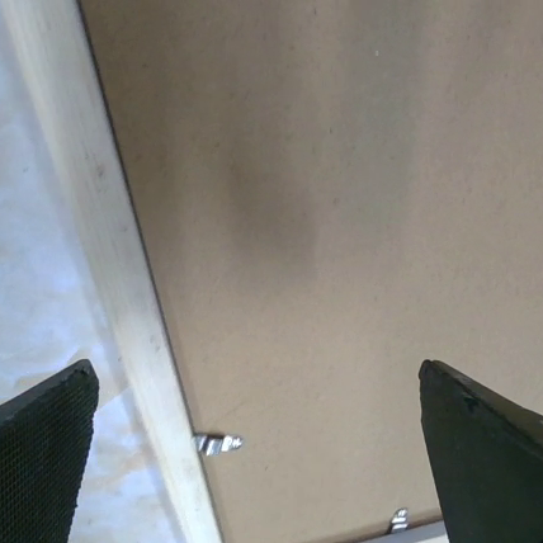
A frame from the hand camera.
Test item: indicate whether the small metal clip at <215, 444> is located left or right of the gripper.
It's left for the small metal clip at <215, 444>.

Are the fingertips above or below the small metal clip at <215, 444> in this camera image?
The fingertips appear above the small metal clip at <215, 444> in the camera image.

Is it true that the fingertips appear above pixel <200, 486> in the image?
Yes.

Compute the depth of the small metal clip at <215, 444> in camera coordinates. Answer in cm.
The small metal clip at <215, 444> sits about 23.4 cm away.

